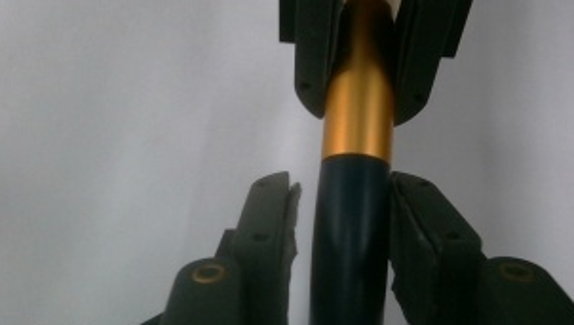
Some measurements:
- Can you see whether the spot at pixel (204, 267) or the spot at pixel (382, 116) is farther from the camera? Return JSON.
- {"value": "spot at pixel (382, 116)"}
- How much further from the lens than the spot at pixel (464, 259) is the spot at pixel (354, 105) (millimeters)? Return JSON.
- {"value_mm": 34}
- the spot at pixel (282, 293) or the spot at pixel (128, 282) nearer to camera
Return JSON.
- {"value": "spot at pixel (282, 293)"}
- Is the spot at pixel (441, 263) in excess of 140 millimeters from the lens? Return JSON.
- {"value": false}
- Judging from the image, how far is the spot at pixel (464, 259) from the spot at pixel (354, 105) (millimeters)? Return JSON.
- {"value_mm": 47}
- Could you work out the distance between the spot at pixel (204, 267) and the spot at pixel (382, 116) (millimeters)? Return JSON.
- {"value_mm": 57}
